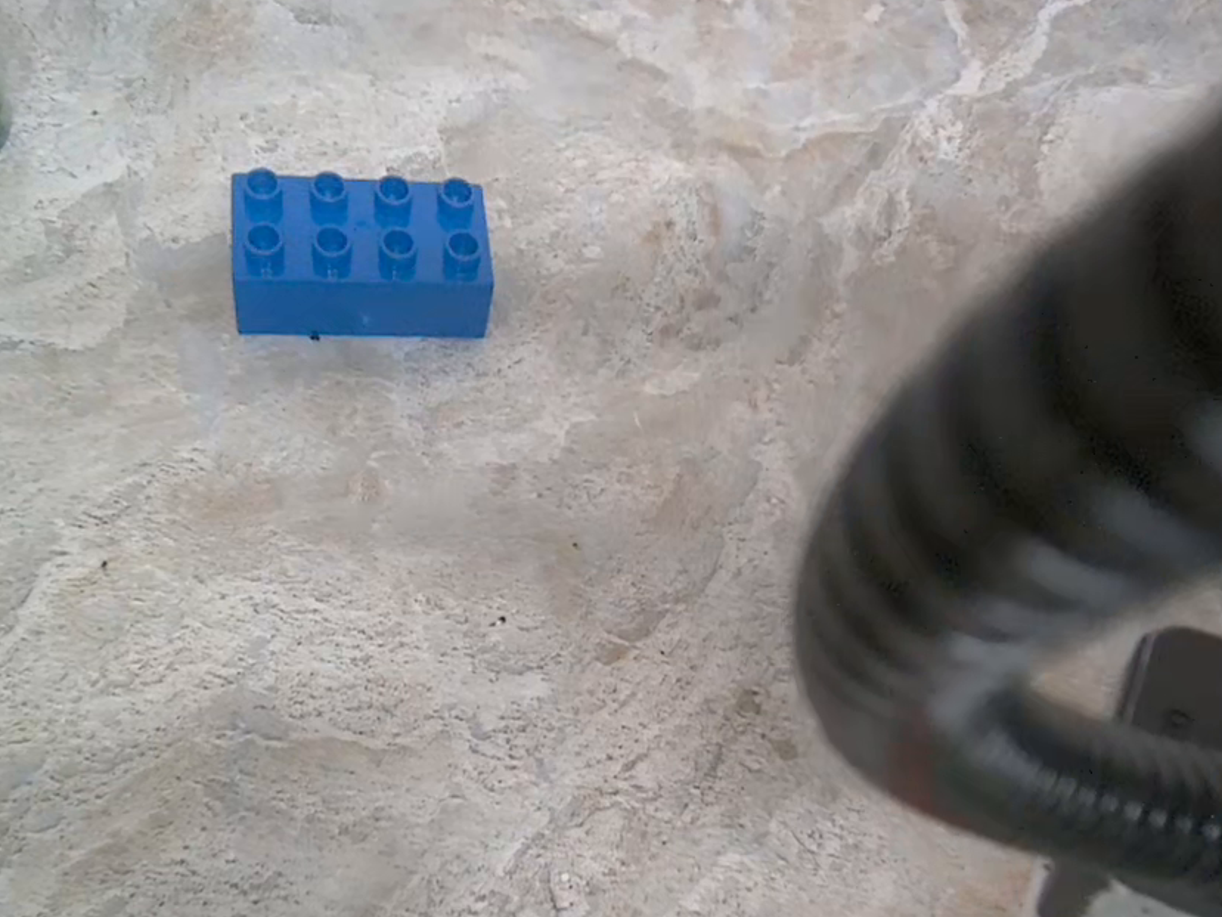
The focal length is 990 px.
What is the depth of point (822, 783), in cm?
22.3
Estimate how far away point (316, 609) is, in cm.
22.0
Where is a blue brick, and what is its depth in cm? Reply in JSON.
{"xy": [366, 260], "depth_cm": 23.7}
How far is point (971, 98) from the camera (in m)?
0.326
